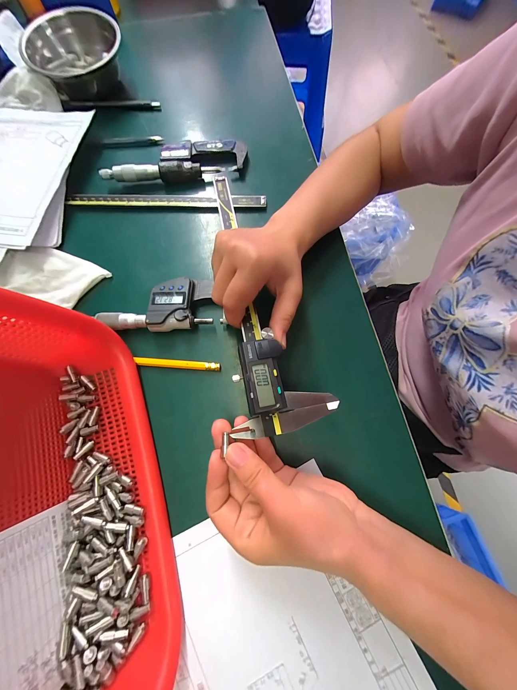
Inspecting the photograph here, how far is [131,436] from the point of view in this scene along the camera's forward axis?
0.23 m

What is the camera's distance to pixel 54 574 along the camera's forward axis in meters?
0.18

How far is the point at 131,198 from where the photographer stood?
302 mm

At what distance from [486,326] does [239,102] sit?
0.71 meters

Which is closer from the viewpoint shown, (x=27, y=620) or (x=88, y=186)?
(x=27, y=620)

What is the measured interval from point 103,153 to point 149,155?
0.193 ft

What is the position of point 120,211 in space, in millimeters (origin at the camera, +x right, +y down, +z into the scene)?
(-172, -166, 304)

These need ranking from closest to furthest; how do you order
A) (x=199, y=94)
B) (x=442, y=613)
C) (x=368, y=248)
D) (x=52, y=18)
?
(x=442, y=613) < (x=52, y=18) < (x=199, y=94) < (x=368, y=248)

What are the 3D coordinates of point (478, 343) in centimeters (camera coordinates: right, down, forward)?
(17.4, -0.1, 19.3)

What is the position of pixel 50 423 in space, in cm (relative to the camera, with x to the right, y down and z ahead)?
(-19.6, 7.5, 23.2)

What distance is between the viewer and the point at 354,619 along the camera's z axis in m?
0.20

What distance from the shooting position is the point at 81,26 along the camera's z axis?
32.2 cm

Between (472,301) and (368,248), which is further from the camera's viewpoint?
(368,248)

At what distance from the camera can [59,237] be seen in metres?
0.29

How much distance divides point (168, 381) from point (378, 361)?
0.703 feet

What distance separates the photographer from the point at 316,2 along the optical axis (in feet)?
2.62

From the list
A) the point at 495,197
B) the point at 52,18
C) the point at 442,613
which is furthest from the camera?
the point at 52,18

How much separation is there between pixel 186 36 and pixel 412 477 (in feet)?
2.32

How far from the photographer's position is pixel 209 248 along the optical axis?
0.29m

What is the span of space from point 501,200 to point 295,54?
1152 millimetres

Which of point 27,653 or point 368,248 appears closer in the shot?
point 27,653

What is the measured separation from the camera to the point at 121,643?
17.8 cm

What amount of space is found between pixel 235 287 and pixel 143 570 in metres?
0.24
